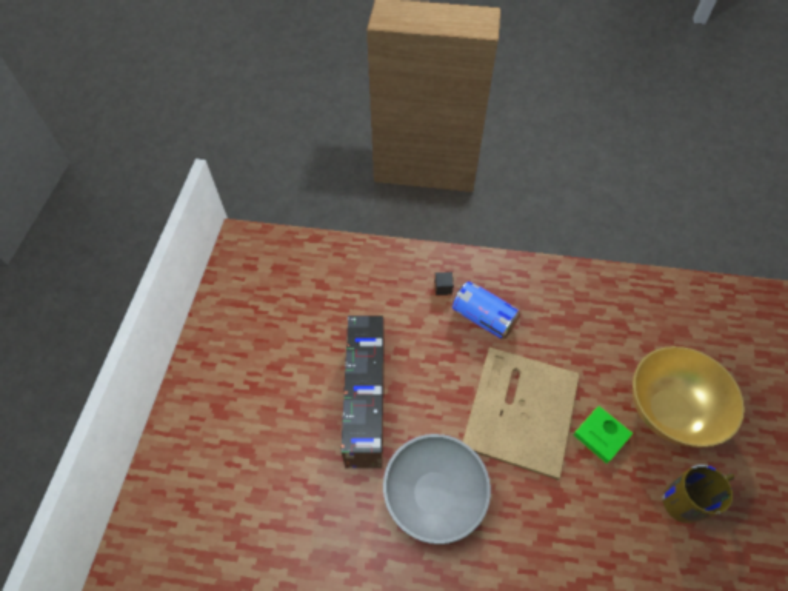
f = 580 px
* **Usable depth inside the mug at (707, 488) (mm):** 92
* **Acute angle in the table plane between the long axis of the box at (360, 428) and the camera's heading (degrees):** 0
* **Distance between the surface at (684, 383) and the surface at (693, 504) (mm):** 262
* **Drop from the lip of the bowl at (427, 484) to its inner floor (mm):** 46
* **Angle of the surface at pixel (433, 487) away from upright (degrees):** 90
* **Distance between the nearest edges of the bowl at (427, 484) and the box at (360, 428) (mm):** 12
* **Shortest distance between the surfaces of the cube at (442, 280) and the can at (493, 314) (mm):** 20
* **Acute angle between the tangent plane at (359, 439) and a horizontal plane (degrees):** 0
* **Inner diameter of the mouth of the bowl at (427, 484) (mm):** 165
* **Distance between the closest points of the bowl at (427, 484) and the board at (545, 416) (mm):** 20
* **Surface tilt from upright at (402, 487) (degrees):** 60
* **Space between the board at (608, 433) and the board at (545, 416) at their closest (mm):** 10
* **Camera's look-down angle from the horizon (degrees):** 58
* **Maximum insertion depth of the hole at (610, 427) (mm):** 16
